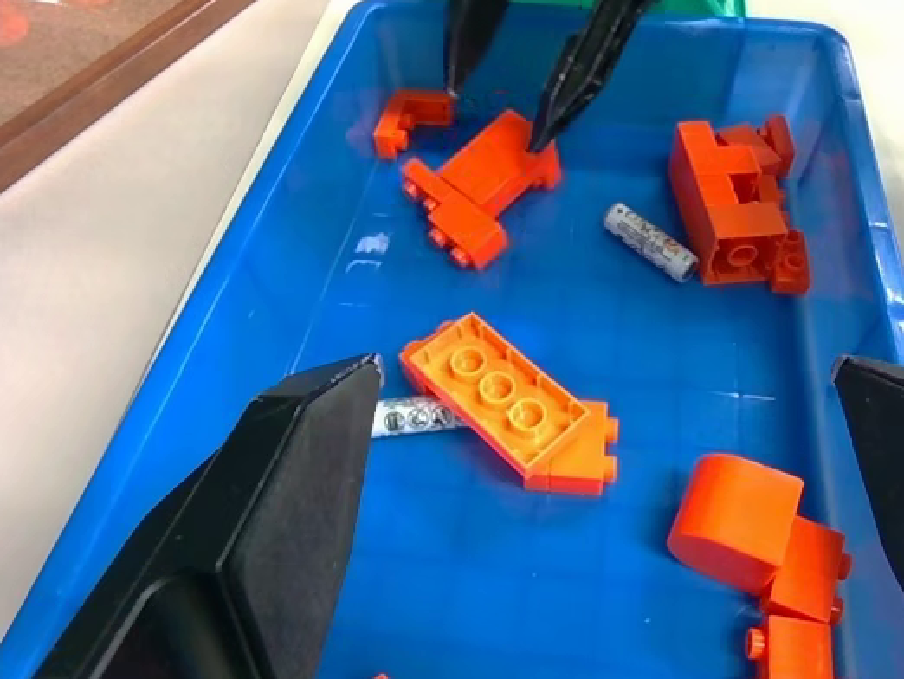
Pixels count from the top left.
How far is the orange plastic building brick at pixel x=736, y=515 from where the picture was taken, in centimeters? It's 19.2 cm away.
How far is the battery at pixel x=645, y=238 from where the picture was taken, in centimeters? It's 27.9 cm away.
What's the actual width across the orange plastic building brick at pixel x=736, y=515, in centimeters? The orange plastic building brick at pixel x=736, y=515: about 3.0 cm.
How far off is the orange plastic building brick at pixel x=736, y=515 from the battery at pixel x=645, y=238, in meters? About 0.127 m apart.
